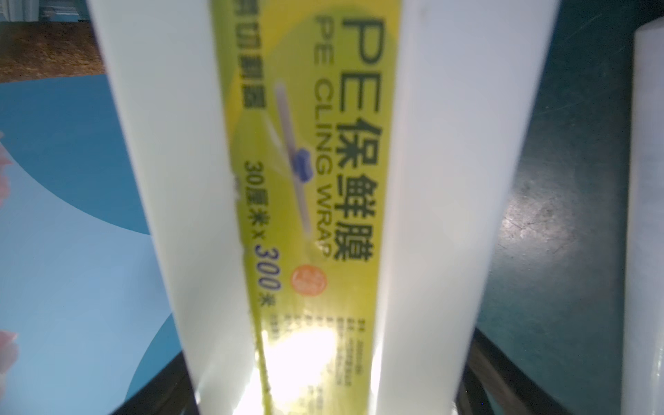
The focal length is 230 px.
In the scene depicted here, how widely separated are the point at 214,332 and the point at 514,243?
0.737 feet

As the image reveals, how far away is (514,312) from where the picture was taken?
8.67 inches

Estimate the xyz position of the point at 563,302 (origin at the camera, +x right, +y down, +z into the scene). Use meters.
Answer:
(0.193, 0.078, 0.192)

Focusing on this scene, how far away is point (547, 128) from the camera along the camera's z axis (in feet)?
0.495

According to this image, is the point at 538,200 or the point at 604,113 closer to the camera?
the point at 604,113

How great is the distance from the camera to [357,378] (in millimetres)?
67

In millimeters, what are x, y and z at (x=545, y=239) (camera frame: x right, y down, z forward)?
(166, 27, 179)

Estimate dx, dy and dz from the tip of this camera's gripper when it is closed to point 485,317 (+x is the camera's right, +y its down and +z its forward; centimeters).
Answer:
(16.0, 6.2, 14.6)

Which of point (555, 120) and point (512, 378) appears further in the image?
point (555, 120)

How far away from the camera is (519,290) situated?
208 millimetres

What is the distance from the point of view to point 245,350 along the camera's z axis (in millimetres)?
66

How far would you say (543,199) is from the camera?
0.168 metres

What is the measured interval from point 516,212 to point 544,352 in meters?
0.144

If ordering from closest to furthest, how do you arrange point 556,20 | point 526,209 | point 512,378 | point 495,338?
point 512,378 < point 556,20 < point 526,209 < point 495,338

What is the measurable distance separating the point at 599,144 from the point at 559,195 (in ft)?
0.118

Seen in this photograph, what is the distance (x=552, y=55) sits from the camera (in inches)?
5.35

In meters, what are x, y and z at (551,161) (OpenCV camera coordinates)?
(0.149, -0.026, 0.157)

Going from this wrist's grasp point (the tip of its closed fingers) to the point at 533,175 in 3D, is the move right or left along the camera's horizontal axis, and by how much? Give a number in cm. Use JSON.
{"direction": "right", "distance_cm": 14.4}

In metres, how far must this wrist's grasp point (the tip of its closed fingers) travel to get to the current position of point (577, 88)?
0.188

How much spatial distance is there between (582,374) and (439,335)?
0.896ft

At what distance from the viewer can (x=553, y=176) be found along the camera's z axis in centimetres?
16.0

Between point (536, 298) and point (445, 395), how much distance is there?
20.1 cm

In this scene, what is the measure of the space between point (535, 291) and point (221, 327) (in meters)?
0.252

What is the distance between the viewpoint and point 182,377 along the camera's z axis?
6.5 centimetres

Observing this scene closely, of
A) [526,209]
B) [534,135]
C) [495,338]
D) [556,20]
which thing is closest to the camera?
[556,20]

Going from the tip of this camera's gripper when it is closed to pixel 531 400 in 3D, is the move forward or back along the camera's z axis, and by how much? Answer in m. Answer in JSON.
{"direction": "back", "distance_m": 0.039}

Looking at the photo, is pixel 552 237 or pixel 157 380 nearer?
pixel 157 380
